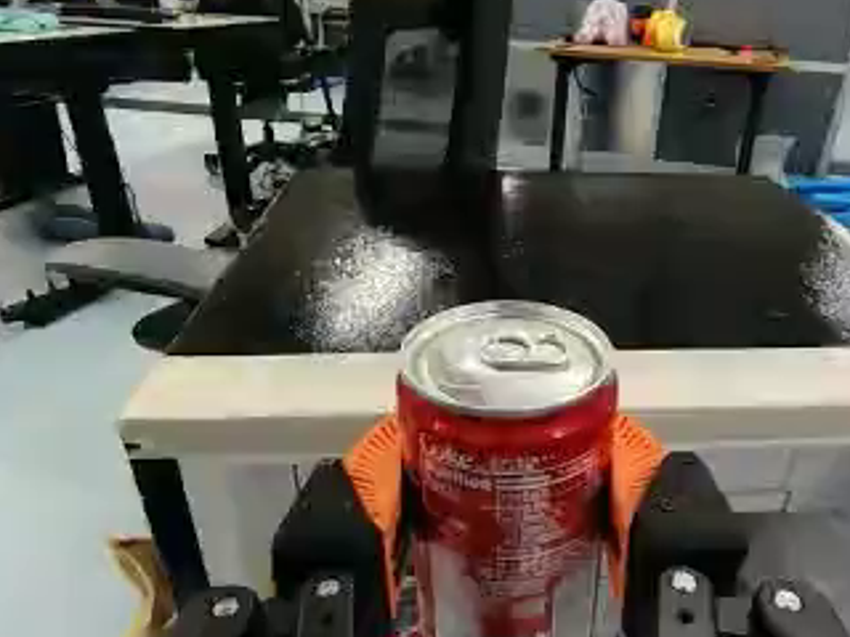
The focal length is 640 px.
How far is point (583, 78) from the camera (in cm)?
333.3
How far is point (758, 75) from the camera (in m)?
2.821
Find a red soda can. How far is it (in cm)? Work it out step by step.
Location: (513, 518)
Endpoints: (421, 496), (598, 496)
Size in the image = 598 - 421 = 177 px
Physical size: about 4.4 cm
Depth = focal length * physical size / size in the image = 640 * 4.4 / 177 = 15.9 cm
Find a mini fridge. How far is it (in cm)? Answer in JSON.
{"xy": [654, 261], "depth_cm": 44.3}
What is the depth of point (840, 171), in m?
3.151
